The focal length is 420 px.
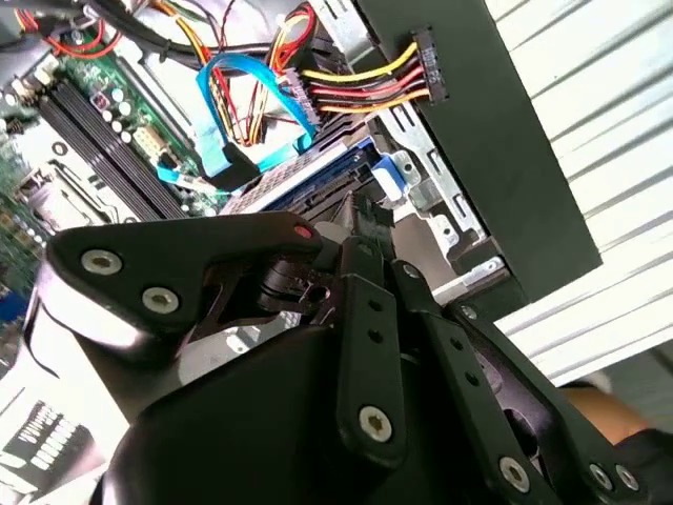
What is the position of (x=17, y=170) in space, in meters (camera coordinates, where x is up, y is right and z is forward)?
(0.064, -0.254, 0.329)

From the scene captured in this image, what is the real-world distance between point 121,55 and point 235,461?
32.8 centimetres

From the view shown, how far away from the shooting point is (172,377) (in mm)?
71

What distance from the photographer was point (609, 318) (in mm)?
405

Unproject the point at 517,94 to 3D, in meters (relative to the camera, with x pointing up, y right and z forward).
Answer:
(0.058, 0.068, 0.153)

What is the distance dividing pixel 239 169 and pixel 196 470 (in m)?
0.10

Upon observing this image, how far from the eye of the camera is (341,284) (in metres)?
0.10

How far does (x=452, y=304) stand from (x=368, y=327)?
0.159ft

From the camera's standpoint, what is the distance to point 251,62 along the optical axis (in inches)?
7.39

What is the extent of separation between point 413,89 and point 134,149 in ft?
0.82

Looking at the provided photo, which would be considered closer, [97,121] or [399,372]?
[399,372]

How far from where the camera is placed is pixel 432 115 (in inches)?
6.19

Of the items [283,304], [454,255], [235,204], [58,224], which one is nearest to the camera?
[283,304]

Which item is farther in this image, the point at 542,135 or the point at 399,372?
the point at 542,135

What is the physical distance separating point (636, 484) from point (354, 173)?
14.4 cm

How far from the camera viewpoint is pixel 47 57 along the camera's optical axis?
290 mm

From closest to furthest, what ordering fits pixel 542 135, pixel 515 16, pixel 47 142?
pixel 542 135
pixel 515 16
pixel 47 142

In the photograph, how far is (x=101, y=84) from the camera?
0.30 m

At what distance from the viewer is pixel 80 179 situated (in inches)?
13.01

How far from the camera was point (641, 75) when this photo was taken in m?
0.31

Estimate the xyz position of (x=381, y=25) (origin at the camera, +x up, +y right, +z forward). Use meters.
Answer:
(0.078, 0.016, 0.144)

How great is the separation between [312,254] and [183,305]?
46mm

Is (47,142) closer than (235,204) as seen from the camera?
No
